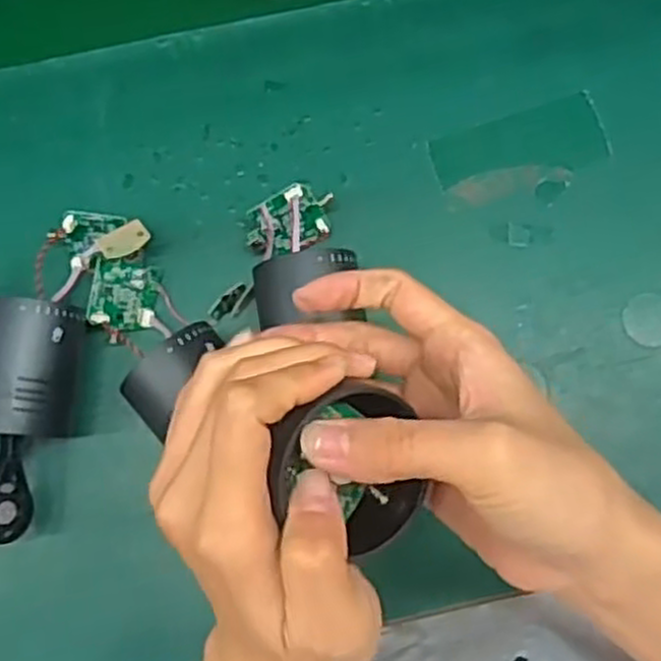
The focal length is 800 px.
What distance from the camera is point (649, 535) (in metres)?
0.259

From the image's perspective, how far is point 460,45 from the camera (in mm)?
465

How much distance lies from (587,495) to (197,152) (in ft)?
1.003

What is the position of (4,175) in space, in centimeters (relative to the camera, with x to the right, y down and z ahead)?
(-18.7, -8.9, 45.5)

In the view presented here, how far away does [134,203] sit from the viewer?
1.484ft

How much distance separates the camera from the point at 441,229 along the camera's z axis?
0.441 meters

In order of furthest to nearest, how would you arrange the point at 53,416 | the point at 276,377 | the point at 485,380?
1. the point at 53,416
2. the point at 485,380
3. the point at 276,377

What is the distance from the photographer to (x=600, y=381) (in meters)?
0.428

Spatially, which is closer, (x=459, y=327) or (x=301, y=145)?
(x=459, y=327)

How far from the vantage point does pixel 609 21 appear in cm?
45.5

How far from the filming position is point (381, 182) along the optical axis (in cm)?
45.0

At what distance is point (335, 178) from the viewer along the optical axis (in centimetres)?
45.1

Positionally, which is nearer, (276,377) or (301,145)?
(276,377)

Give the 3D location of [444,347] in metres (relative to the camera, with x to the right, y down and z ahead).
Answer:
(0.040, 0.005, 0.280)

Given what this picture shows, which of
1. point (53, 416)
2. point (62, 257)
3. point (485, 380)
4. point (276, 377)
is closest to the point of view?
point (276, 377)

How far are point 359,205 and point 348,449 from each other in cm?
22.9

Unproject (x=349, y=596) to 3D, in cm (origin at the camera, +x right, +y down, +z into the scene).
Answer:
(0.5, 7.5, 23.5)

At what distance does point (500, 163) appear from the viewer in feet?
1.481

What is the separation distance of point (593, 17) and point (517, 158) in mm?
99

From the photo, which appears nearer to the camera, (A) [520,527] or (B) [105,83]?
(A) [520,527]

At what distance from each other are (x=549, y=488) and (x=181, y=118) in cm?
32.0

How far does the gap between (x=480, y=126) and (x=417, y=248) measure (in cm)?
8.5

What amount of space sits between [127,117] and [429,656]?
342 mm
